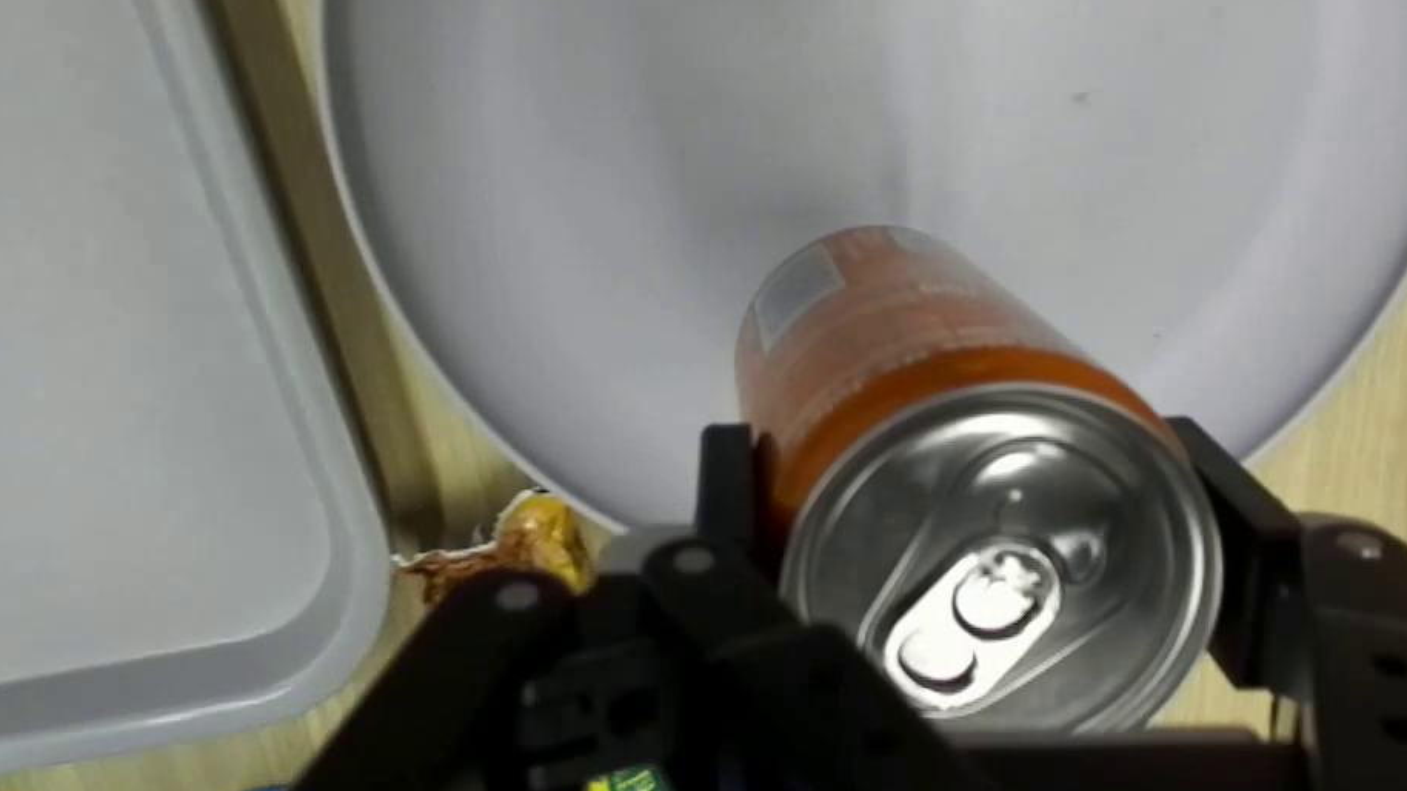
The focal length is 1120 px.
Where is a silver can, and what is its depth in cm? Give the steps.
Location: (1004, 539)
Opposite edges: (869, 432), (1178, 683)
Size in pixels = sqrt((1178 - 869)^2 + (683 - 432)^2) = 398 px
Physical size ≈ 5.1 cm
Depth = focal length * physical size / size in pixels = 1120 * 5.1 / 398 = 14.4 cm
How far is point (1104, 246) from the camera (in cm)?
28.4
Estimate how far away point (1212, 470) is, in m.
0.149
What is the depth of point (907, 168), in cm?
27.6
